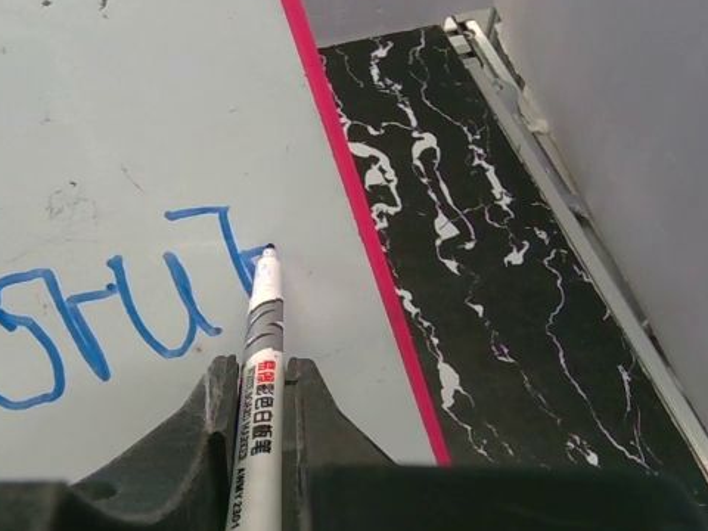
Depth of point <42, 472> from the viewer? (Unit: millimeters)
175 millimetres.
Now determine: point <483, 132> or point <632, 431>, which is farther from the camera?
Point <483, 132>.
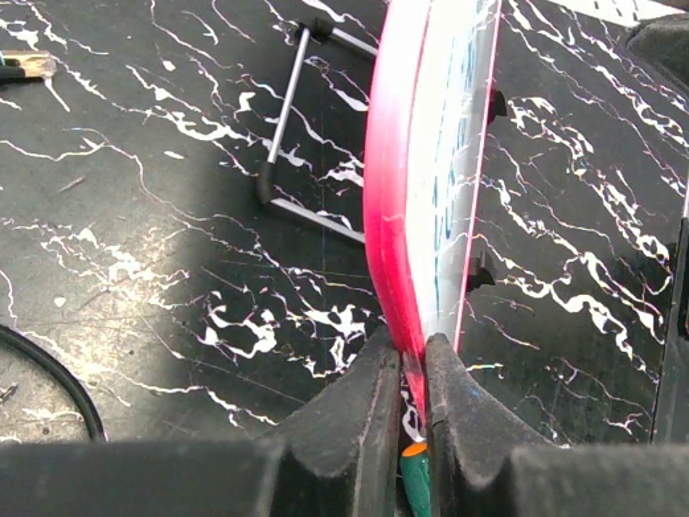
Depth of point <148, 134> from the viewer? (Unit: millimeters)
340 millimetres.
